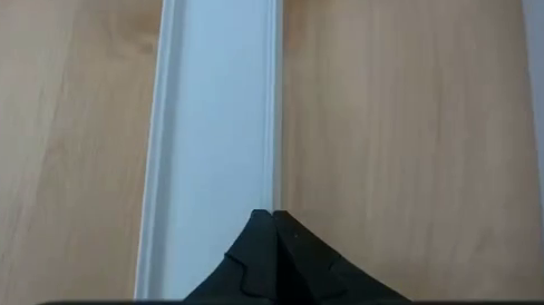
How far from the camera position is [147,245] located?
130mm

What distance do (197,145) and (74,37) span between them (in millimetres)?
79

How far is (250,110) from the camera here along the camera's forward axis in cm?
13.5

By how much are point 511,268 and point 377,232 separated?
45 mm

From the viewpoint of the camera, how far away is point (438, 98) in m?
0.14

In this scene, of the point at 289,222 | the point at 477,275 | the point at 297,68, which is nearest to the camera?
the point at 289,222

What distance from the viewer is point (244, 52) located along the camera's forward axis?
0.14 meters

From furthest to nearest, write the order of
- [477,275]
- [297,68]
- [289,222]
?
[297,68], [477,275], [289,222]

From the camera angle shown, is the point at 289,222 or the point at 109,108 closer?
the point at 289,222

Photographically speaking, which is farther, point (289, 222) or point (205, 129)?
point (205, 129)

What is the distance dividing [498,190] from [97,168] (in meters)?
0.15

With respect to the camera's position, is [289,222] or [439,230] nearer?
[289,222]

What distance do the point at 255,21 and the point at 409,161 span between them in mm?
80

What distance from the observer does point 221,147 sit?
13.3cm

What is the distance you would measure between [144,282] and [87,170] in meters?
0.05

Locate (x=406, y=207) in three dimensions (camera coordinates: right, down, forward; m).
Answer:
(0.048, 0.020, 0.133)

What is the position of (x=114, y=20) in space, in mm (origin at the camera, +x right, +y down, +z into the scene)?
(-70, -58, 156)

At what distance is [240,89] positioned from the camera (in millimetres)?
138

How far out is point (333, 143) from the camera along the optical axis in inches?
5.50

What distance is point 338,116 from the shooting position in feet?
0.47

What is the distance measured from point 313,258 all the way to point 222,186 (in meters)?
0.06

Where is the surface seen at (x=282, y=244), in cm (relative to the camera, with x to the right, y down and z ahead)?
(0.2, 2.1, 8.2)

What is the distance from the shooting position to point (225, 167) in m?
0.13
